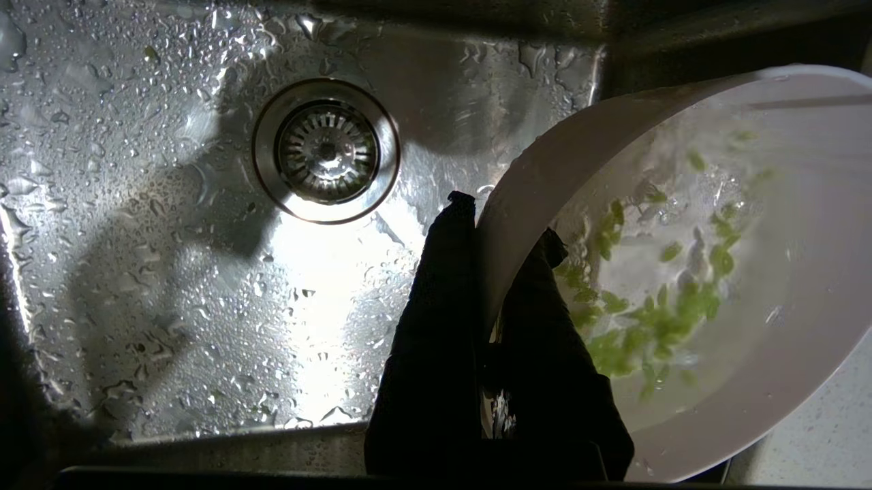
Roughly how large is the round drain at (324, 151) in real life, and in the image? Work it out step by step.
Real size ≈ 12.2 cm
Edge pixels: (253, 151), (398, 151)
Size in pixels = 398 − 253 = 145 px
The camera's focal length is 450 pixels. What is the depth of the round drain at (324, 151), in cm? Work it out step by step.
Distance = focal length × real size ÷ size in pixels = 450 × 12.2 ÷ 145 = 37.9 cm
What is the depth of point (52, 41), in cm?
31.1
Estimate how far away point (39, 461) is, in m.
0.382
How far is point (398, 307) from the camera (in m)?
0.438
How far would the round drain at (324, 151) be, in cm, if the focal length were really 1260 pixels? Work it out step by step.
Distance = focal length × real size ÷ size in pixels = 1260 × 12.2 ÷ 145 = 106.0 cm
